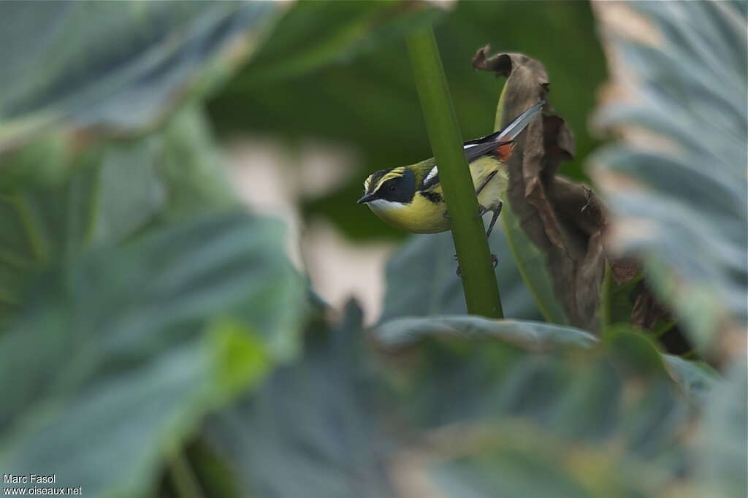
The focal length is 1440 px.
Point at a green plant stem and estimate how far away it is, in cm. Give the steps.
Location: (453, 177)
Endpoints: (419, 29), (489, 316)
Apparent span = sqrt((489 - 419)^2 + (316 - 29)^2) = 295 px
True span ≈ 12.9 cm
Distance = focal length * true span / apparent span = 1440 * 12.9 / 295 = 63.0 cm
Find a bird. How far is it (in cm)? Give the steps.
Location: (424, 184)
Endpoints: (375, 214), (544, 103)
Apparent span = sqrt((544 - 375)^2 + (214 - 103)^2) = 202 px
True span ≈ 11.7 cm
Distance = focal length * true span / apparent span = 1440 * 11.7 / 202 = 83.4 cm
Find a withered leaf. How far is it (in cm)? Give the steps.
Location: (554, 193)
Endpoints: (506, 55), (598, 326)
Apparent span = sqrt((598 - 506)^2 + (326 - 55)^2) = 286 px
True span ≈ 14.0 cm
Distance = focal length * true span / apparent span = 1440 * 14.0 / 286 = 70.5 cm
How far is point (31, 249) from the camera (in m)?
0.587
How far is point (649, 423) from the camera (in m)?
0.512
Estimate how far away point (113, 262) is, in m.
0.498
